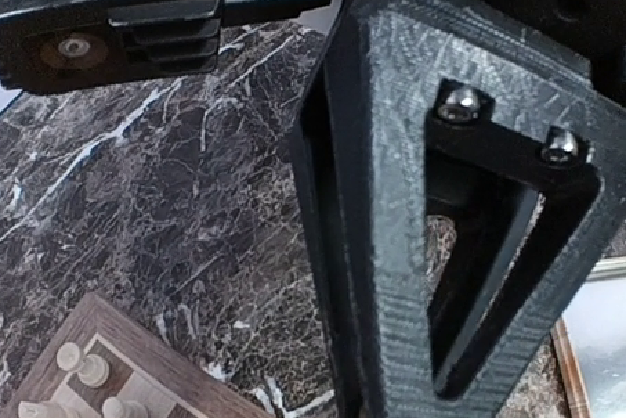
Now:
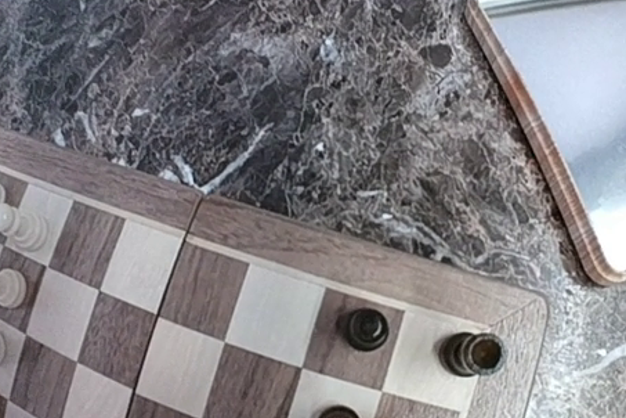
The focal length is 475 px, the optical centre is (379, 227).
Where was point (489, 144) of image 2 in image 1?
[538, 415]
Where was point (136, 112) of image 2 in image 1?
[237, 324]
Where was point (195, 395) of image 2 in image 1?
out of view
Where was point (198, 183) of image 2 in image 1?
[286, 408]
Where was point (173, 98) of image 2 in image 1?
[273, 321]
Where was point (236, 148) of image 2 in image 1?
[324, 385]
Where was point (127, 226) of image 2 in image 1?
out of view
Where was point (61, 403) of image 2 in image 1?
out of view
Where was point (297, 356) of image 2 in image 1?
out of view
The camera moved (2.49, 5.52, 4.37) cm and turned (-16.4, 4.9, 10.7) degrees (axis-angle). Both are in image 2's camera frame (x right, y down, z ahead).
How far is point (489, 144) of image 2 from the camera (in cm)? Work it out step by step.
In image 1: (538, 415)
Lens distortion: too large to triangulate
Depth by eye ≈ 22.0 cm
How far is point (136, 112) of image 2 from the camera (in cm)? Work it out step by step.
In image 1: (237, 324)
Lens distortion: too large to triangulate
Depth by eye ≈ 21.4 cm
